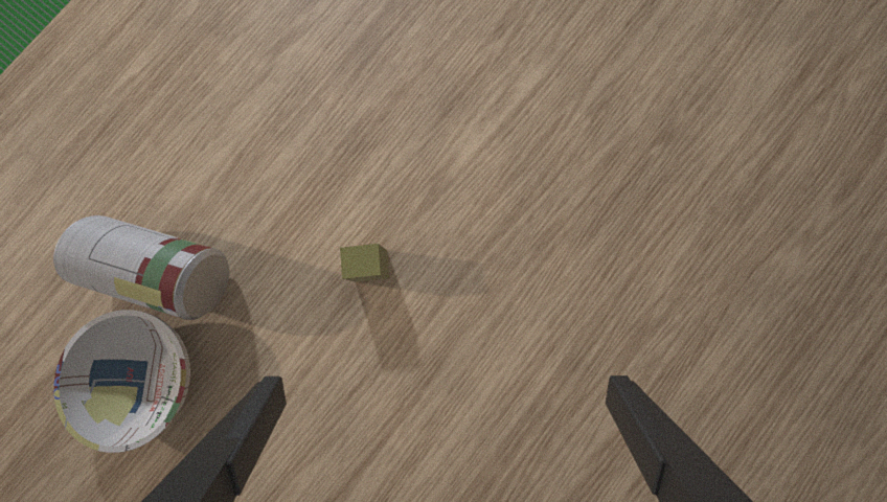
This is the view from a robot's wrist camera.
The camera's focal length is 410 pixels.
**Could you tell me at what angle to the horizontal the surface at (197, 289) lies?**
90°.

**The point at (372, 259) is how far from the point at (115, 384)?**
0.277 m.

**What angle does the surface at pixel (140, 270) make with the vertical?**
90°.

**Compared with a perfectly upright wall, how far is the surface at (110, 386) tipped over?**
55°.

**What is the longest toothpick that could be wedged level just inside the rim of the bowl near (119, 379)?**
0.110 m.

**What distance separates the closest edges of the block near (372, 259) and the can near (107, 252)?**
0.113 m.

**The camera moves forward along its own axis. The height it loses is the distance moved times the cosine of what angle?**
9°.

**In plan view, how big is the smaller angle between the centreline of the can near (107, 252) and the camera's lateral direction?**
16°.

